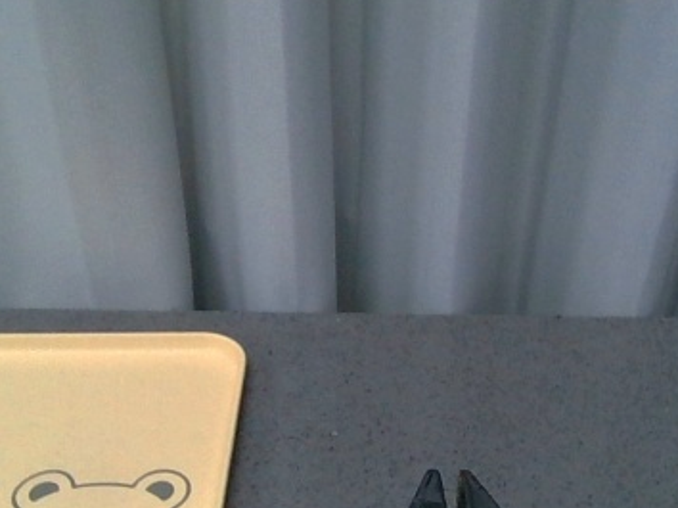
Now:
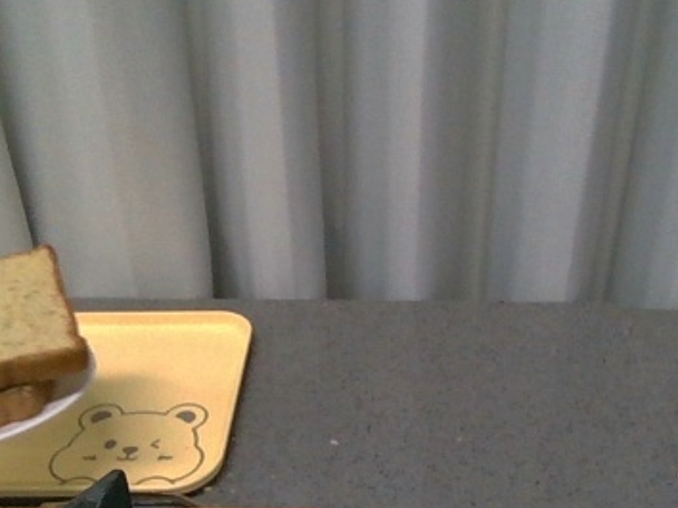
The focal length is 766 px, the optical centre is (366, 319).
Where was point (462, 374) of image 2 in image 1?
[522, 422]
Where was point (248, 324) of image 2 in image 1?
[240, 351]
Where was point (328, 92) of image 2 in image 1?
[344, 50]
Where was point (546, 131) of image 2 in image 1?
[628, 103]
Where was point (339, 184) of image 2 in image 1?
[356, 169]
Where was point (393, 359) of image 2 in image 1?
[430, 399]
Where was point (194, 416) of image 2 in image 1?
[172, 491]
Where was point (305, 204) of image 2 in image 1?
[313, 194]
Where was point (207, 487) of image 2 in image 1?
out of view
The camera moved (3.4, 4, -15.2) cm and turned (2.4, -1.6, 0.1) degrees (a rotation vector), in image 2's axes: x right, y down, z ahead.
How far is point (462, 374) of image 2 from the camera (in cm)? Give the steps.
In image 1: (522, 422)
Lens distortion: small
Corrected for the turn = (522, 422) rotated by (-2.4, 1.6, -0.1) degrees = (546, 455)
Disparity in x = 546 − 462 = 84 px
Pixels from centre = 546 − 366 = 180 px
Depth = (focal length × move right − pixels from centre × move ahead) ÷ disparity = (766 × 3.4 − 180 × (-15.2)) ÷ 84 = (2604.4 − (-2736)) ÷ 84 = 5340.4 ÷ 84 = 63.6 cm
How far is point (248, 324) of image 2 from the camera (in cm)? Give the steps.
In image 1: (240, 351)
Lens distortion: small
Corrected for the turn = (240, 351) rotated by (-2.4, 1.6, -0.1) degrees = (262, 383)
Disparity in y = 383 − 324 = 59 px
Pixels from centre = 383 − 319 = 64 px
Depth = (focal length × move down − pixels from centre × move ahead) ÷ disparity = (766 × 4 − 64 × (-15.2)) ÷ 59 = (3064 − (-972.8)) ÷ 59 = 4036.8 ÷ 59 = 68.4 cm
